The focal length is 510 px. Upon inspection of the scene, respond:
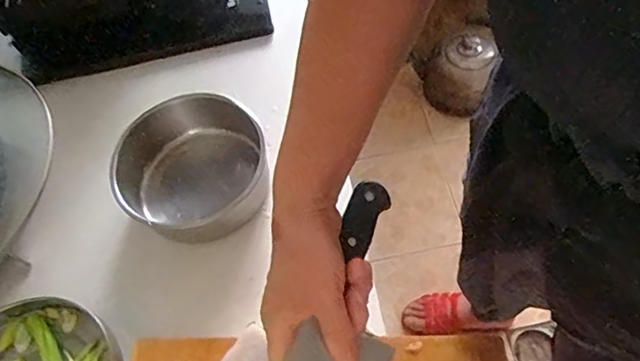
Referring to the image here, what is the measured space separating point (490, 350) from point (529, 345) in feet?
2.746

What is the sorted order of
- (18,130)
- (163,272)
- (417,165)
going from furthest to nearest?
(417,165)
(18,130)
(163,272)

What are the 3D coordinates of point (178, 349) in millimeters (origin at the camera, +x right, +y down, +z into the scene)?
(-124, 148, 452)

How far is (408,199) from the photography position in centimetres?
133.6

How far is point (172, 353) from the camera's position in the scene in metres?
0.449

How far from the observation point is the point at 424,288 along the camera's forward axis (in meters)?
1.213

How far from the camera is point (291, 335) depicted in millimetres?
362

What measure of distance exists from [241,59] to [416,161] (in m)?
0.816

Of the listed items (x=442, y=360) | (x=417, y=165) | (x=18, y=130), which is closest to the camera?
(x=442, y=360)

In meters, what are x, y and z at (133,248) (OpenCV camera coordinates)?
(-0.182, 0.067, 0.502)

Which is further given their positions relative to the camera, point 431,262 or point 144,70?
point 431,262

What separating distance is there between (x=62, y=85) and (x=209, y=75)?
0.566 feet

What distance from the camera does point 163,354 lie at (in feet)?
1.469

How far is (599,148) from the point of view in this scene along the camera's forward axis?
371mm

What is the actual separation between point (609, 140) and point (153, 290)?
406 mm

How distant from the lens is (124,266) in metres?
0.495

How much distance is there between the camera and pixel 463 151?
1353 millimetres

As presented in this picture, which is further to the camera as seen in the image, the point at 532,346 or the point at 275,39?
the point at 532,346

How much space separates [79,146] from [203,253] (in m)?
0.229

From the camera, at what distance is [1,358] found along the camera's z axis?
447mm

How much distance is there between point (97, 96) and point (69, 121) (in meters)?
0.044

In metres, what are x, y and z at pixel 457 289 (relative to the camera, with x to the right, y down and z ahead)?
(0.315, 0.250, 1.182)
